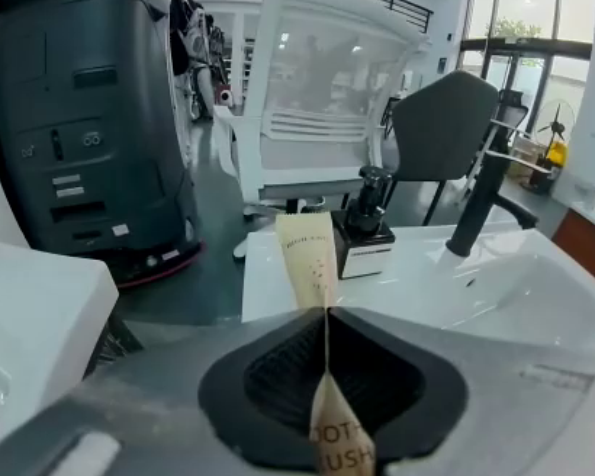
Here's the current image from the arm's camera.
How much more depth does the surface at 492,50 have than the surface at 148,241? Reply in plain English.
Roughly 157.8 cm.

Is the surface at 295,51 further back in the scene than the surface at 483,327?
Yes.

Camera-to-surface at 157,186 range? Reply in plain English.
Close to 60.2 cm.

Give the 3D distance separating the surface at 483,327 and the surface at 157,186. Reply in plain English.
Best guess: 80.3 cm.

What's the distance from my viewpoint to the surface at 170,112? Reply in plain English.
Depth: 65.5 cm.

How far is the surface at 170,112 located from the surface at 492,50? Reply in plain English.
Around 536.3 cm.

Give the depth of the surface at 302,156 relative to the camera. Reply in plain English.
Approximately 57.2 cm.

